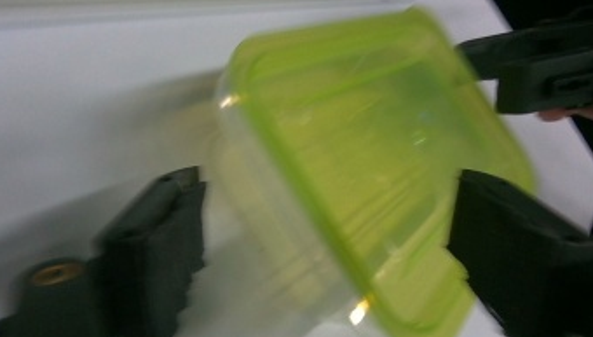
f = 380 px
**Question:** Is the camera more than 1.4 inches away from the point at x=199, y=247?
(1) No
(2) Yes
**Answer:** (2) Yes

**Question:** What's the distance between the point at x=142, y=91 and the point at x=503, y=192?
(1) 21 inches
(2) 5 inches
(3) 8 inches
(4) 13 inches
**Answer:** (2) 5 inches

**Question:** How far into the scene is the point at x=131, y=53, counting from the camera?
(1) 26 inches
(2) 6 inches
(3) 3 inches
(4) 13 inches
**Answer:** (2) 6 inches

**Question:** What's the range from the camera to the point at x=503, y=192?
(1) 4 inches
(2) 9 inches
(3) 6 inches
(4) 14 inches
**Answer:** (1) 4 inches

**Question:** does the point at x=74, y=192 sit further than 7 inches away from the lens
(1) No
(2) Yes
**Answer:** (1) No

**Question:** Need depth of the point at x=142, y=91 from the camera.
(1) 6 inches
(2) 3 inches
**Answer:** (1) 6 inches

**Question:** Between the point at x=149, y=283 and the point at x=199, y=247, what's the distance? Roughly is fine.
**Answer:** 1 inch.

